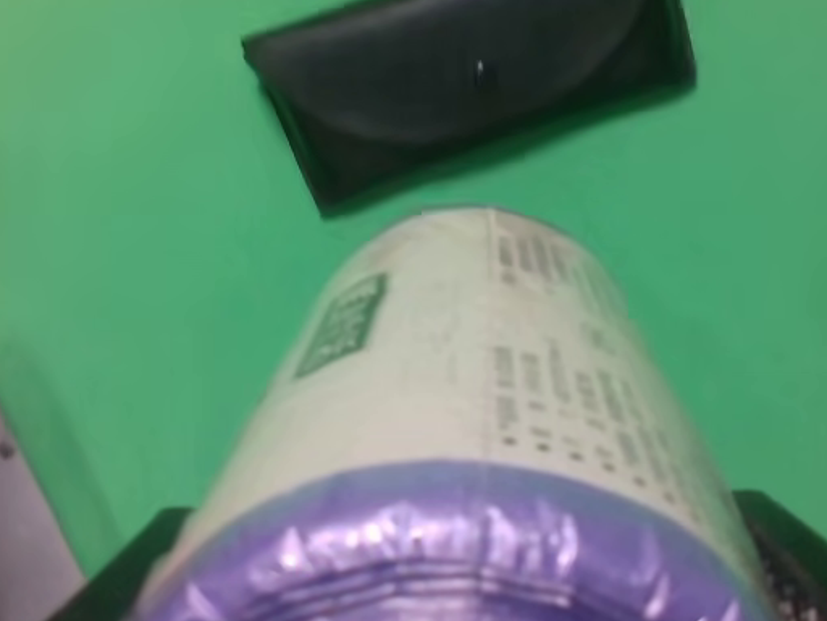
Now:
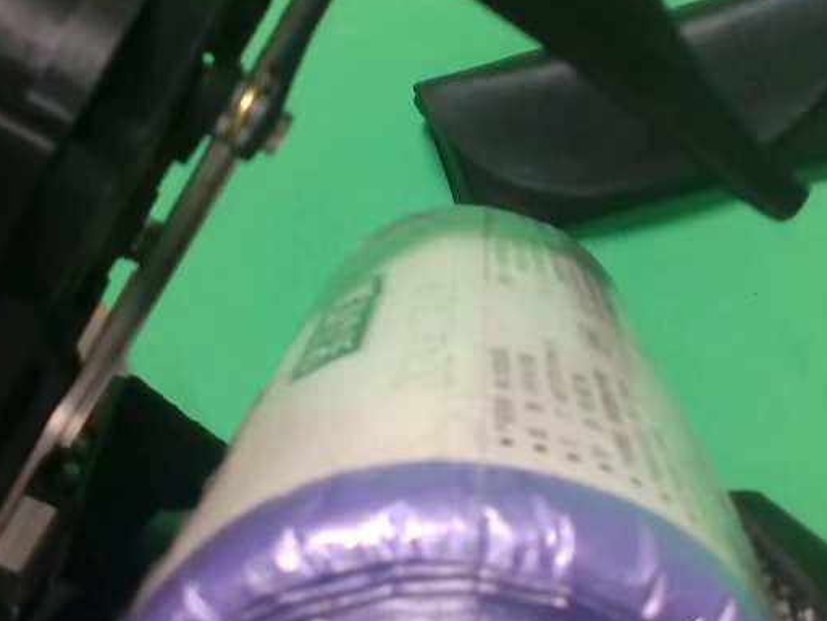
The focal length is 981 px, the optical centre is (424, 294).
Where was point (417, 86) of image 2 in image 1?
[244, 41]
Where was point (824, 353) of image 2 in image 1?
[658, 270]
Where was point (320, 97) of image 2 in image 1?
[152, 65]
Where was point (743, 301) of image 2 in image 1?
[581, 229]
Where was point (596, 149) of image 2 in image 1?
[428, 93]
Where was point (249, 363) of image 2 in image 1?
[106, 340]
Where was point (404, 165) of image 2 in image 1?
[245, 127]
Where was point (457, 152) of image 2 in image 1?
[295, 108]
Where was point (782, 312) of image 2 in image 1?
[617, 236]
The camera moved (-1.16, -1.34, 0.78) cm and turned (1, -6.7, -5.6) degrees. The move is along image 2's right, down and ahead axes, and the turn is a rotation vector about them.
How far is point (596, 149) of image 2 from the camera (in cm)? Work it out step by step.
In image 1: (428, 93)
Lens distortion: small
Corrected for the turn = (428, 93) rotated by (-1, 6.7, 5.6) degrees = (562, 116)
Parallax in x = 562 - 596 = -34 px
Pixels from centre = 562 - 424 = 138 px
Depth = (focal length * move right - pixels from centre * move ahead) / parallax = (981 * (-1.16) - 138 * 0.78) / (-34) = (-1137.96 - 107.64) / (-34) = -1245.6 / (-34) = 36.6 cm
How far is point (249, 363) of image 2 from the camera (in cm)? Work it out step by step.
In image 1: (106, 340)
Lens distortion: small
Corrected for the turn = (106, 340) rotated by (-1, 6.7, 5.6) degrees = (225, 331)
Parallax in y = 331 - 363 = -32 px
Pixels from centre = 331 - 294 = 37 px
Depth = (focal length * move down - pixels from centre * move ahead) / parallax = (981 * (-1.34) - 37 * 0.78) / (-32) = (-1314.54 - 28.86) / (-32) = -1343.4 / (-32) = 42.0 cm
